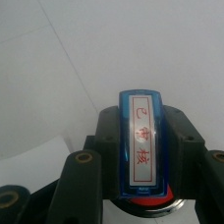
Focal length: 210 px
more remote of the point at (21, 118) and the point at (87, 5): the point at (87, 5)
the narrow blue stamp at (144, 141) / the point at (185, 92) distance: 11 cm
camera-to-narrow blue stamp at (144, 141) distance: 8 cm
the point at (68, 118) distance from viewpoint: 17 cm
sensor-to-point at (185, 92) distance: 18 cm
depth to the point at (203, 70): 19 cm
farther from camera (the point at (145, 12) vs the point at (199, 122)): the point at (145, 12)
